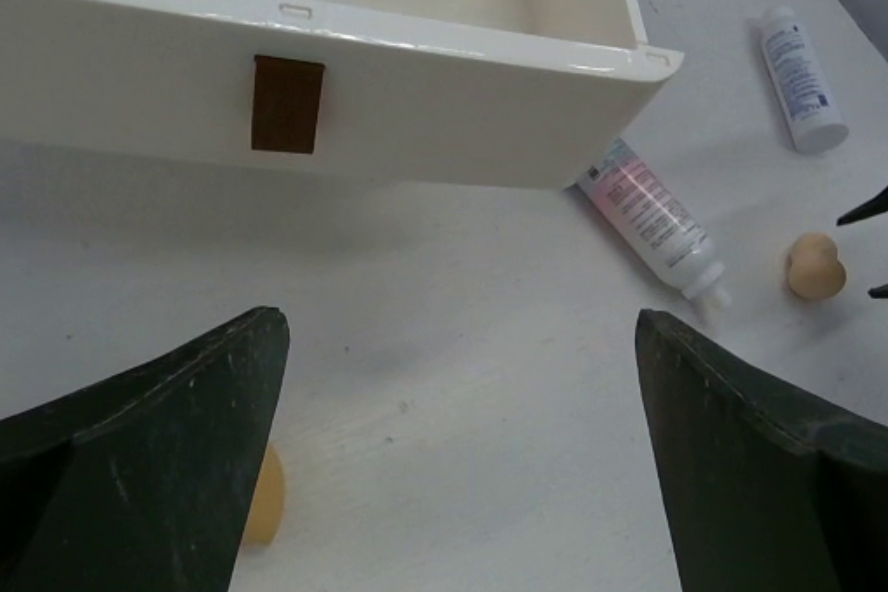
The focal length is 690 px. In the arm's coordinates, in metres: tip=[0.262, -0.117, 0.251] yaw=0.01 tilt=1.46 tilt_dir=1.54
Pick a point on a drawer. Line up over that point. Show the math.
Drawer: pixel (54, 13)
Where the gripper would land: (310, 520)
Error right in the image ≈ -0.108 m
Error up in the image ≈ 0.083 m
Image right, in the arm's axes = (cos(yaw), sin(yaw)) = (cos(0.01), sin(0.01)) = (1.000, 0.010)
Image up, in the arm's axes = (-sin(yaw), cos(yaw)) = (-0.010, 1.000)
Move = error right × image right + error up × image up = -0.108 × (1.000, 0.010) + 0.083 × (-0.010, 1.000) = (-0.109, 0.082) m
Goal = tip + move = (0.262, -0.117) + (-0.109, 0.082) = (0.153, -0.035) m
Distance to move = √((-0.109)² + 0.082²) = 0.136 m
Lined up to begin with (within 0.02 m)? 0.136 ≥ 0.02, so no
